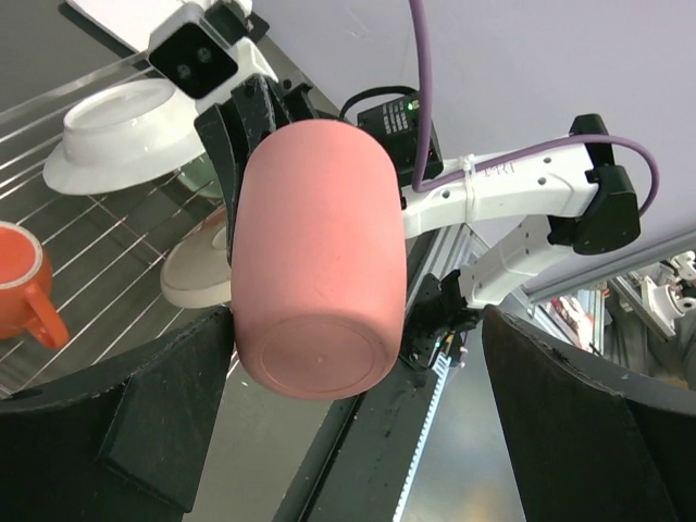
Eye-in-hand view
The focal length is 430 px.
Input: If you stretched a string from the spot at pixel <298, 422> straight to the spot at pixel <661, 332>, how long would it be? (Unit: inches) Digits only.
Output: 54.4
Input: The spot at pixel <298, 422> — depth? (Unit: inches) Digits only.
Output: 21.6
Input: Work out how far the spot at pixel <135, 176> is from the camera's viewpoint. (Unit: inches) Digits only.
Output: 15.6
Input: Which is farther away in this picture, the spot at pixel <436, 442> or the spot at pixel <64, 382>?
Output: spot at pixel <436, 442>
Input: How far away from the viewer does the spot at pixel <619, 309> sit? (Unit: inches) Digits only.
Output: 56.3
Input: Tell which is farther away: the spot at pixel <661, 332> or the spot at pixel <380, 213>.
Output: spot at pixel <661, 332>
